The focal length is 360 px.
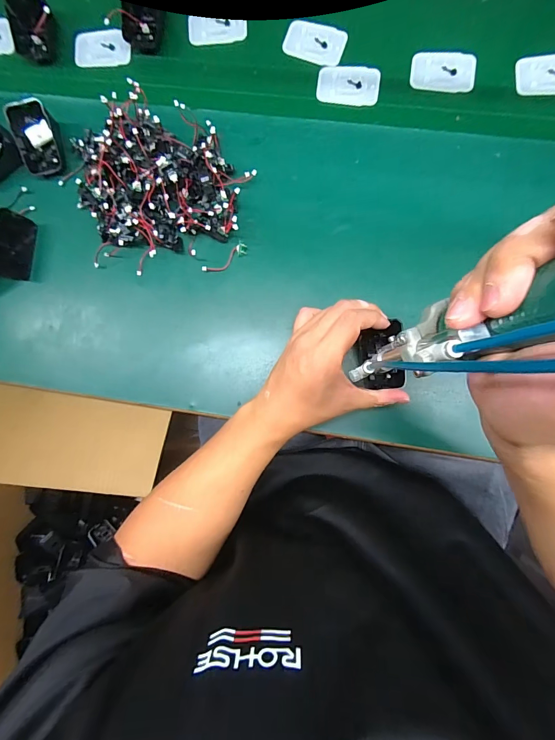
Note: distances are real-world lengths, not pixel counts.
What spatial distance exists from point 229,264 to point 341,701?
37.6cm

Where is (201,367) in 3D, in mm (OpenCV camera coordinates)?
(-86, -3, 405)

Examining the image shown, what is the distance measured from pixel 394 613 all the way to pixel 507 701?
0.063m

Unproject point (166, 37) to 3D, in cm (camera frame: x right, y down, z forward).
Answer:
(-13.3, -39.9, 42.8)

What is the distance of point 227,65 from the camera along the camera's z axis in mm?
421

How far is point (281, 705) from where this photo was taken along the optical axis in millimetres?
179

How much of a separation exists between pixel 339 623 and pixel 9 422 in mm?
657

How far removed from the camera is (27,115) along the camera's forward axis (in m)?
0.395

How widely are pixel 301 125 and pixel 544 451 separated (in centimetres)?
39.8

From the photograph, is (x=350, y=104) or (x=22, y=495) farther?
(x=22, y=495)

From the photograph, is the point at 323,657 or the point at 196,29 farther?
the point at 196,29

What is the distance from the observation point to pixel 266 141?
0.396 m

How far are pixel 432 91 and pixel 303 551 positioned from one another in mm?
505

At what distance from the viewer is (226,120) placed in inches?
15.75

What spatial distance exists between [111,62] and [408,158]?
1.221 feet

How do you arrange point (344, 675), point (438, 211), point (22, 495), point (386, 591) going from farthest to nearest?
point (22, 495) > point (438, 211) > point (386, 591) > point (344, 675)

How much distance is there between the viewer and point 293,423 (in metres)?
0.341

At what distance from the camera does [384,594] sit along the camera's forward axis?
0.242 m

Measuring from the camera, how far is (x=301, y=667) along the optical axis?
199mm

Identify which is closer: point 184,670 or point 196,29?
point 184,670

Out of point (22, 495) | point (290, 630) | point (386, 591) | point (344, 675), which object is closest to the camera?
point (344, 675)

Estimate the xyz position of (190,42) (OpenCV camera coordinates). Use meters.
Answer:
(-0.103, -0.387, 0.421)

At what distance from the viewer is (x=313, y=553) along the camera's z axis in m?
0.300
